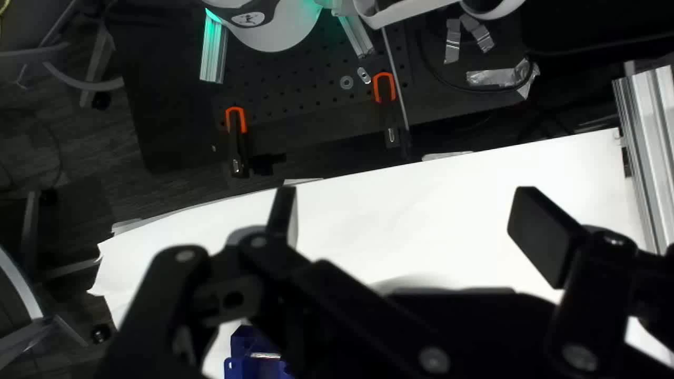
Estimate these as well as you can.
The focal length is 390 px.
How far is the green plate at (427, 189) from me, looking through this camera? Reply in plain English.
There isn't a green plate in this view.

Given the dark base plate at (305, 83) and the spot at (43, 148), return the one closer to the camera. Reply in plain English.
The closer one is the dark base plate at (305, 83).

